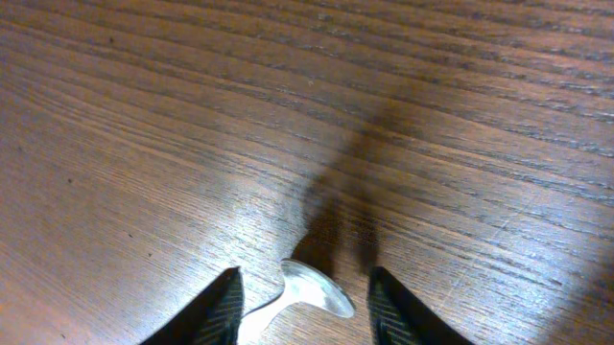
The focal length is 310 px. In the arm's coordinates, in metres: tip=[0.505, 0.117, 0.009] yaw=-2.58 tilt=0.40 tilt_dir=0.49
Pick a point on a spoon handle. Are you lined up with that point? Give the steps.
Spoon handle: pixel (259, 317)
Spot straight below the gripper: (321, 255)
Error right in the image: about -0.029 m
Error up in the image: about -0.043 m
Image right, in the arm's axes = (cos(yaw), sin(yaw)) = (cos(-2.58), sin(-2.58)) = (-0.846, -0.533)
Image up, in the arm's axes = (-sin(yaw), cos(yaw)) = (0.533, -0.846)
Move = error right * image right + error up * image up = -0.029 * (-0.846, -0.533) + (-0.043) * (0.533, -0.846) = (0.002, 0.052) m
New position = tip + move = (0.505, 0.117) + (0.002, 0.052) = (0.507, 0.169) m
Distance to move = sqrt(0.002^2 + 0.052^2) = 0.052 m
Lined up (within 0.02 m)? 0.052 >= 0.02, so no
